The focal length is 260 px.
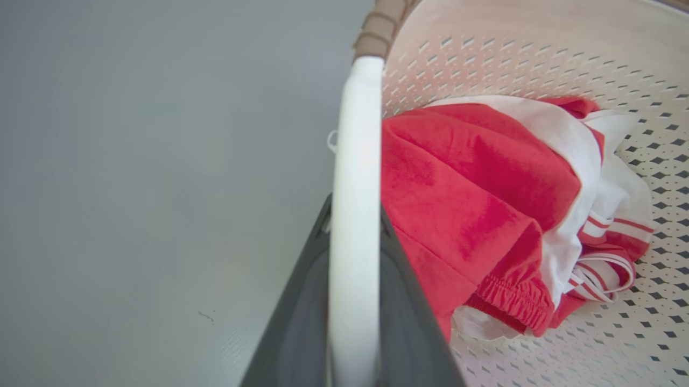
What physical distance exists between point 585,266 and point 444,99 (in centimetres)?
17.9

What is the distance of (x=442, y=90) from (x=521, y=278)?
0.13m

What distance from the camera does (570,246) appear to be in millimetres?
169

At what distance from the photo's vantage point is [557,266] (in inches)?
6.83

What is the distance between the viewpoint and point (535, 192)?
0.14m

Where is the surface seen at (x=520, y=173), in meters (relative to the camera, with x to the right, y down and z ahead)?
(0.097, -0.006, 0.143)

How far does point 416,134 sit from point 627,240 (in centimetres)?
20.7

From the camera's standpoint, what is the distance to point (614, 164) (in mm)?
192

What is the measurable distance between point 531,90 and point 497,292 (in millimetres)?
139

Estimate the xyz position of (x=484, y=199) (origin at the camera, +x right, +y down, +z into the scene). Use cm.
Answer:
(7.6, 0.8, 14.1)

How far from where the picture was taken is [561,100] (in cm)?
17.9

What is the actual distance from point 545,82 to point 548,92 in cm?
1.4

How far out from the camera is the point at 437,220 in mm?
134

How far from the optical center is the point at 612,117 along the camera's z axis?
18.6cm

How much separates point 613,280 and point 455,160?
7.60 inches

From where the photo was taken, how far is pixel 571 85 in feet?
0.57

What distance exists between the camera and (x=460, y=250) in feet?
0.44

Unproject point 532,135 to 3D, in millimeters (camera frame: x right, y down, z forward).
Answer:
(106, -28, 145)
